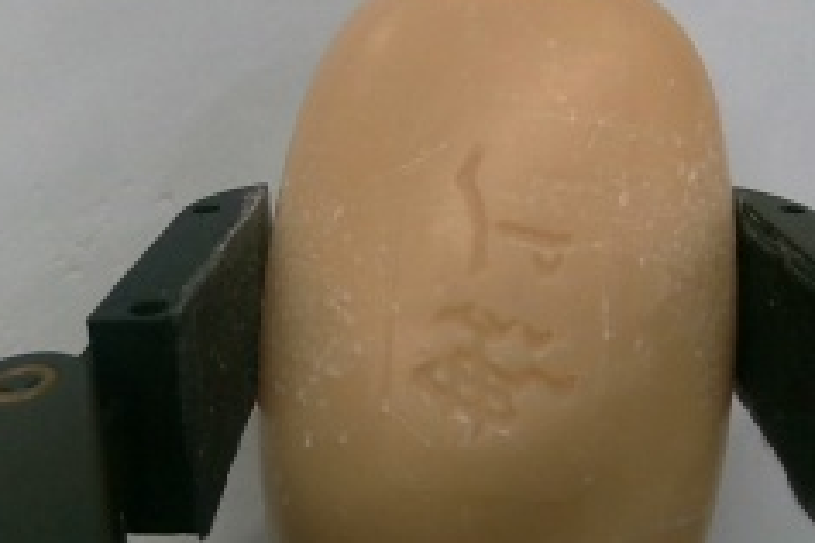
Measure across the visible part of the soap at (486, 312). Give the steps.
Real size: about 5.9 cm
Opposite edges: (267, 302), (734, 325)
Size in pixels = sqrt((734 - 267)^2 + (325 - 302)^2) = 468 px
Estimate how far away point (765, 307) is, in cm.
9.1
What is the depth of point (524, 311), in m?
0.082
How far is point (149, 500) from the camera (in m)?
0.078
